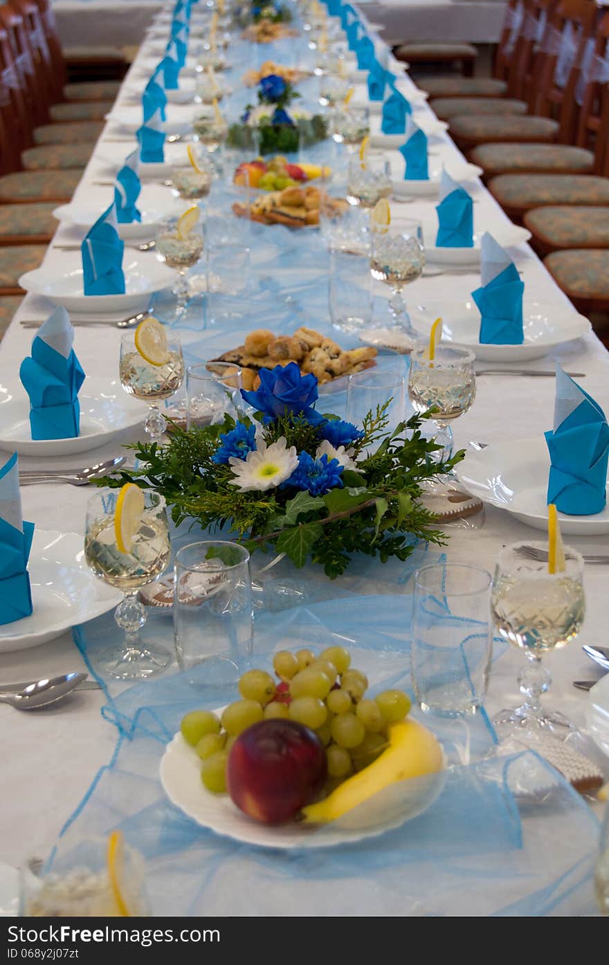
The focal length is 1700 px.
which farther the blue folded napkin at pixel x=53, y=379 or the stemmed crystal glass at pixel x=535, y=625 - The blue folded napkin
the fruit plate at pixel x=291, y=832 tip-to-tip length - 0.6 ft
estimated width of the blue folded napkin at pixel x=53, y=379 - 0.2 ft
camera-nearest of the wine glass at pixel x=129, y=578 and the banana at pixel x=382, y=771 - The banana
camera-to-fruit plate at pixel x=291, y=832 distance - 3.9 ft
